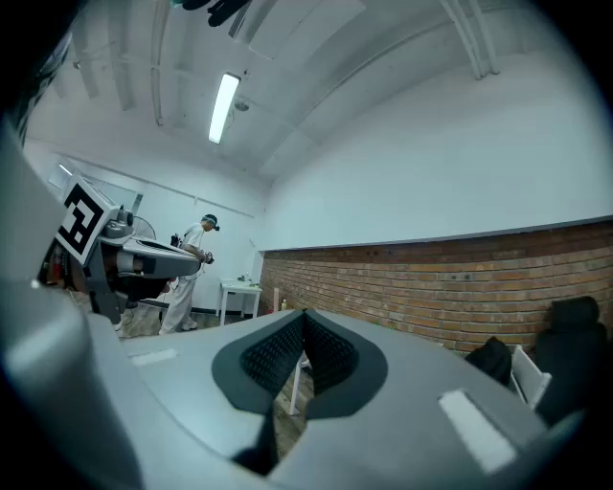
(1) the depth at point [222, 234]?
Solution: 2.70 meters
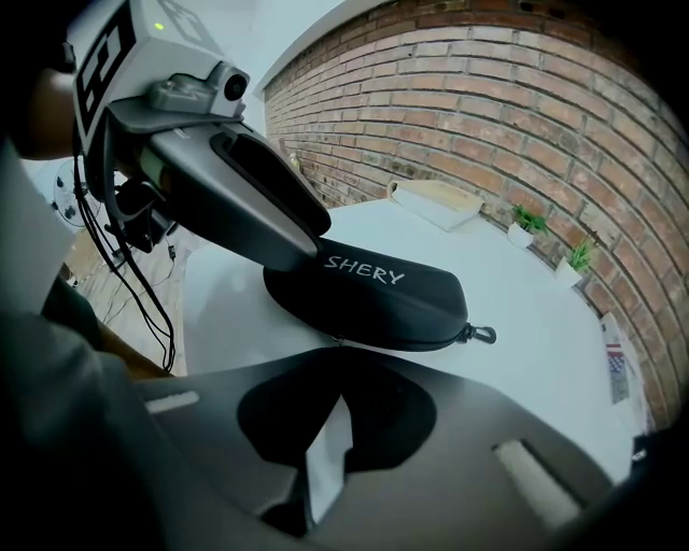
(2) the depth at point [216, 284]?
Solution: 0.15 meters
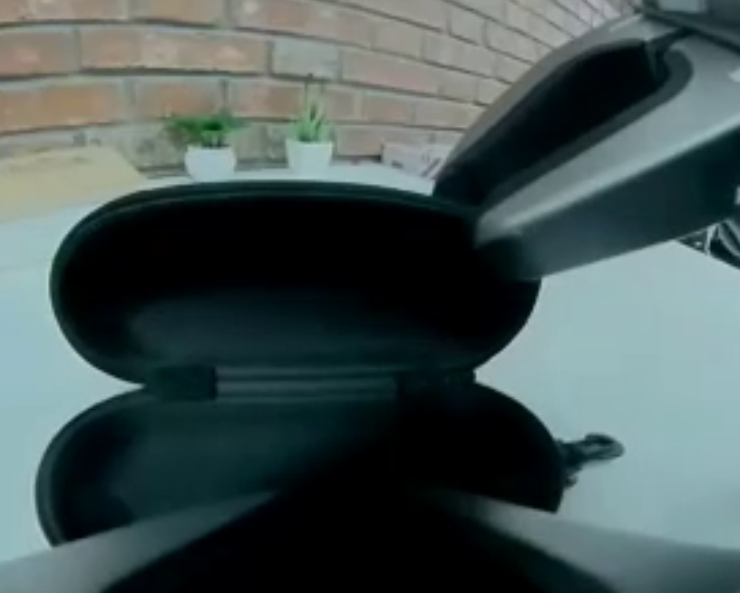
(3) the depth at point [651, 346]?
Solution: 0.27 meters
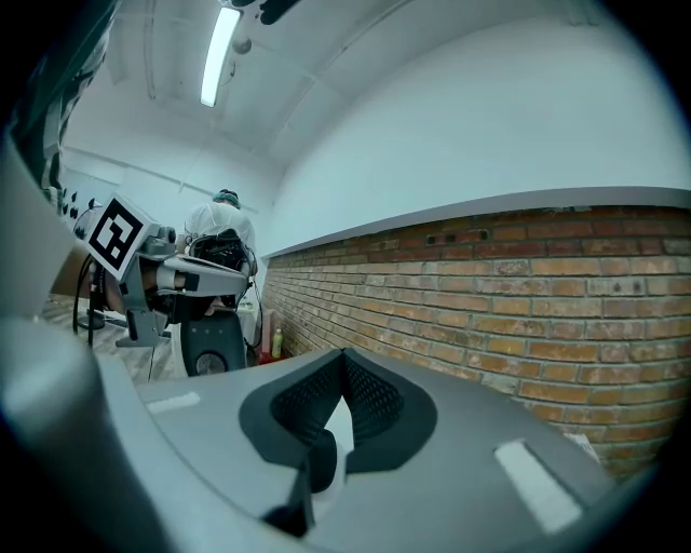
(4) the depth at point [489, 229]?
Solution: 0.44 meters
